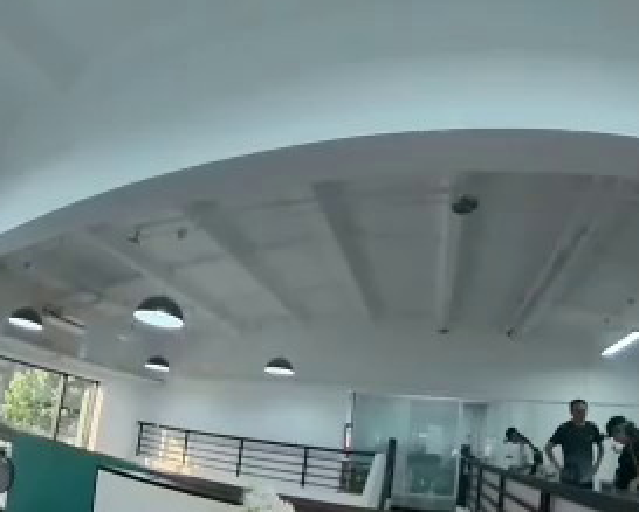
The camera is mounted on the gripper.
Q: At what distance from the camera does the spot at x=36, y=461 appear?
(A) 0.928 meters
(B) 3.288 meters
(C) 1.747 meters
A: A
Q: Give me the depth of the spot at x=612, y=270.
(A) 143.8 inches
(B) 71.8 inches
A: A
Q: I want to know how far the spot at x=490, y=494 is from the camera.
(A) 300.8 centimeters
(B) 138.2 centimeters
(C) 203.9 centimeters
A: A
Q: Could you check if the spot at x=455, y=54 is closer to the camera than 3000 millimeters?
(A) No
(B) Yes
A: B
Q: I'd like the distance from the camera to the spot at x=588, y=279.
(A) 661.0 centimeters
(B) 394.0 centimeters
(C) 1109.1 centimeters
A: B
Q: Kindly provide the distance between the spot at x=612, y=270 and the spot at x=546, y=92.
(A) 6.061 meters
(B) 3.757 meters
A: B
